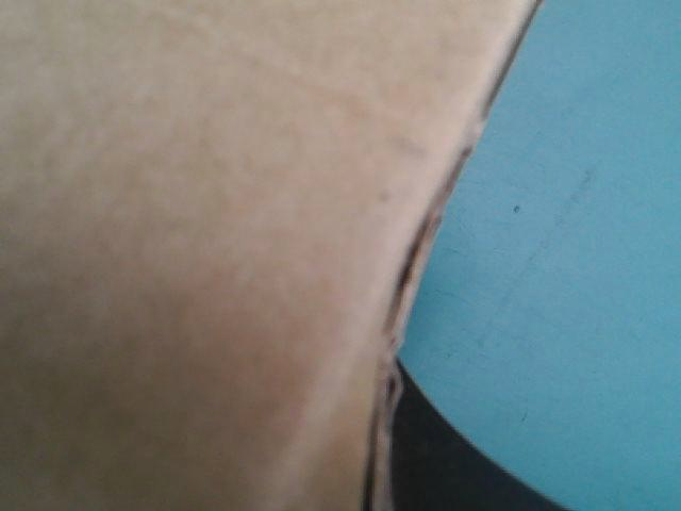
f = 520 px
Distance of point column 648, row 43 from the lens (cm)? about 26.4 cm
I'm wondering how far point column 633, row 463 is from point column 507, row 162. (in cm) about 16.1 cm
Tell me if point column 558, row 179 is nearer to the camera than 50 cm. yep
